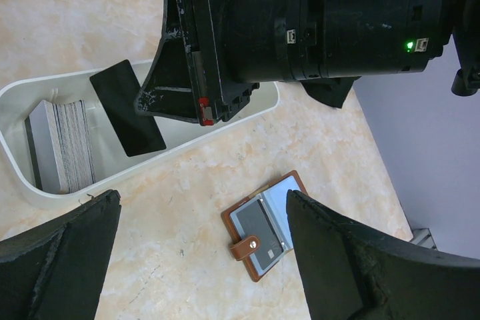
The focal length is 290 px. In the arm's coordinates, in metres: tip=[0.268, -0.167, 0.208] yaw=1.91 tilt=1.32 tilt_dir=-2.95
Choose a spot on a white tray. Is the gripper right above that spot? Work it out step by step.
White tray: at (67, 88)
Going straight down, the gripper lands at: (109, 241)
Gap right in the picture ≈ -0.073 m
Gap up in the picture ≈ 0.127 m
Picture right, in the arm's axes = (cos(yaw), sin(yaw)) = (cos(1.91), sin(1.91)) = (-0.333, 0.943)
Picture up, in the arm's axes = (-sin(yaw), cos(yaw)) = (-0.943, -0.333)
Move = gap right × picture right + gap up × picture up = -0.073 × (-0.333, 0.943) + 0.127 × (-0.943, -0.333) = (-0.095, -0.111) m
Target = tip + move = (0.268, -0.167) + (-0.095, -0.111) = (0.173, -0.278) m
Length of the move = √((-0.095)² + (-0.111)²) = 0.146 m
Lined up (within 0.02 m)? 0.146 ≥ 0.02, so no
